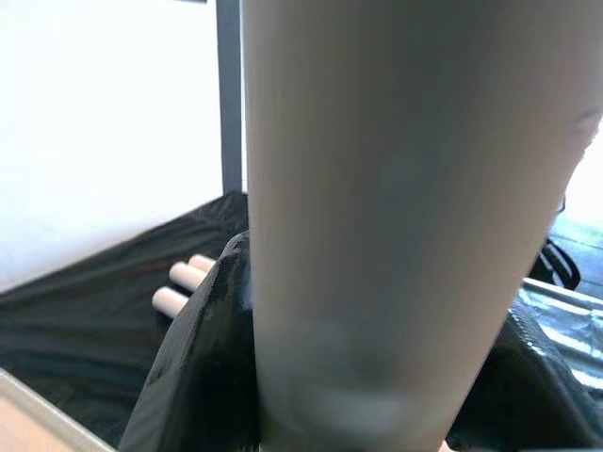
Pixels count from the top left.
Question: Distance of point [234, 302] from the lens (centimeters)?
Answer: Approximately 6.3 cm

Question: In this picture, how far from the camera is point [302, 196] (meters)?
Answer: Approximately 0.052 m

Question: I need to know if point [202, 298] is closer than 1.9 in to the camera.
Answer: No

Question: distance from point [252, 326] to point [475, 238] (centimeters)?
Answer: Approximately 3.6 cm

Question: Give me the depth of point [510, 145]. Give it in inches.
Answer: Approximately 1.8 in

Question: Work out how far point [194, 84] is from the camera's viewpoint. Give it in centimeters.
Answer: Approximately 76.7 cm

